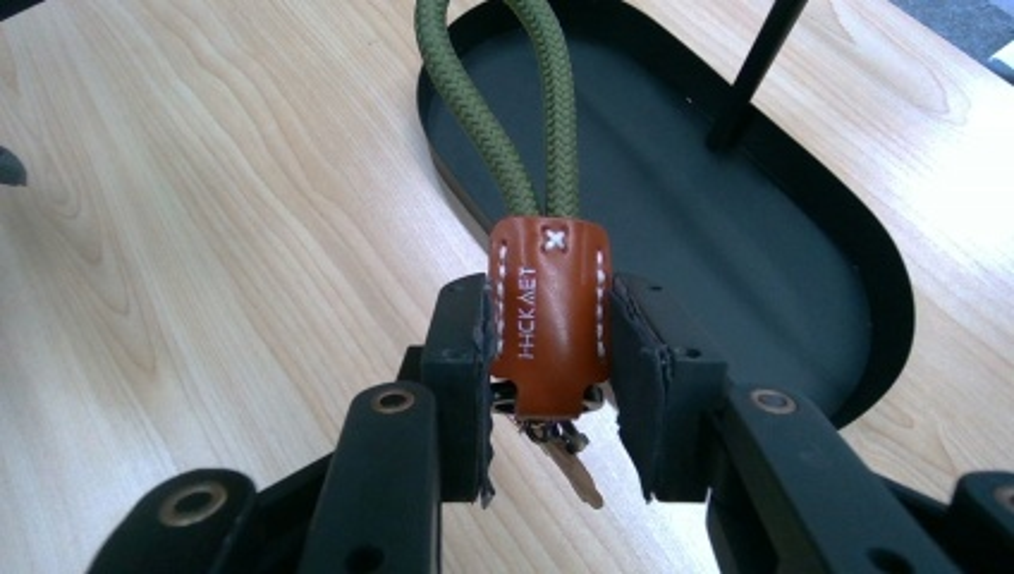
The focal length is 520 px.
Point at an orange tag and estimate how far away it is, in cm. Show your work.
Position in the image: (551, 264)
Opposite edges: (550, 218), (550, 417)
Apparent size = 417 − 218 = 199 px
True size ≈ 3.8 cm
Distance = focal length × true size / apparent size = 520 × 3.8 / 199 = 9.9 cm
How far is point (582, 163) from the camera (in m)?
0.30
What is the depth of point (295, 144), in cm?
31.8
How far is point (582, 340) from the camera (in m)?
0.10
